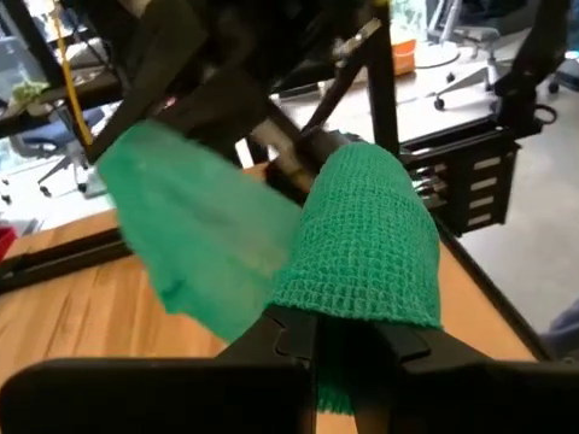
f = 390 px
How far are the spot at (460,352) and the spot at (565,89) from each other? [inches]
110.4 in
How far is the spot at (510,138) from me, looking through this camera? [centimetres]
67.1 cm
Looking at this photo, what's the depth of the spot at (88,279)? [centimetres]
66.5 cm
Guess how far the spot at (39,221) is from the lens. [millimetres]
2707 mm
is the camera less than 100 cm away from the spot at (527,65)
Yep
